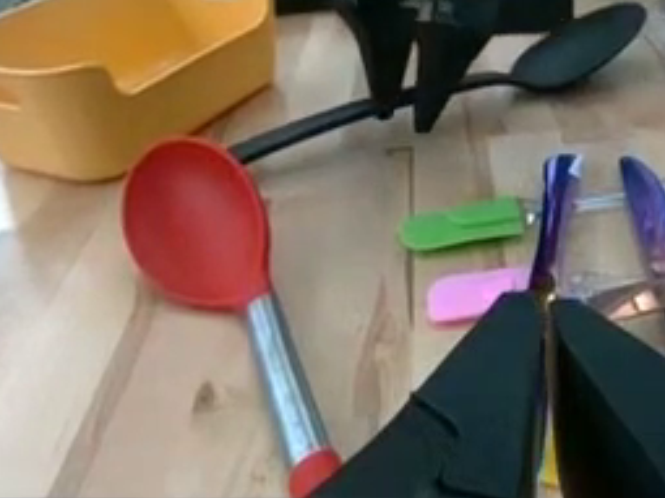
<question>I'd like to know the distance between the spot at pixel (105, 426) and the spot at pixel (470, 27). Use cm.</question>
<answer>About 24.8 cm, straight-line.</answer>
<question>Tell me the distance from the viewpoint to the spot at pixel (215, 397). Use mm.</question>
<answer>It's 308 mm away.</answer>
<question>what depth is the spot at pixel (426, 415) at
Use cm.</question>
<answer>Around 7.3 cm.</answer>
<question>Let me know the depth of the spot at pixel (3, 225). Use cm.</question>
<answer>It's 43.4 cm away.</answer>
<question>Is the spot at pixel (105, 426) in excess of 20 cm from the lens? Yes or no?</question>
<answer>Yes.</answer>
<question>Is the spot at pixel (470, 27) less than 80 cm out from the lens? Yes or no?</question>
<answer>Yes.</answer>
